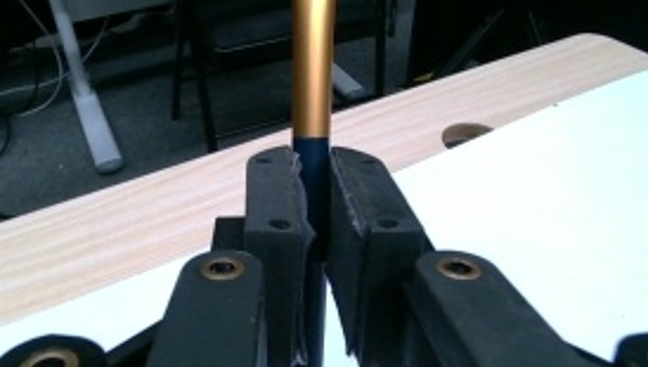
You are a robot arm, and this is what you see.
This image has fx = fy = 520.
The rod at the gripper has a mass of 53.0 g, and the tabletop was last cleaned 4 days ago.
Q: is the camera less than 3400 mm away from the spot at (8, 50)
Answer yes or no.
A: Yes
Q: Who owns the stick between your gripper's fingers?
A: Can't tell from the photo.
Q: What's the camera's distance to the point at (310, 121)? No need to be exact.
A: About 101 mm
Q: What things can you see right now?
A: I can see my black gripper fingers, a gold and dark blue stick, a light wooden table with a white sheet on it, and metal furniture legs and cables in the background.
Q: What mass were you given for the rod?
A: The rod's mass was given as 53.0 g.
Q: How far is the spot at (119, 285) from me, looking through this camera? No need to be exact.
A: About 259 mm
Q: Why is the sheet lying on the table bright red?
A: It's white, not red.
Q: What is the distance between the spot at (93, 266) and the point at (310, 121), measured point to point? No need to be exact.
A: About 240 mm
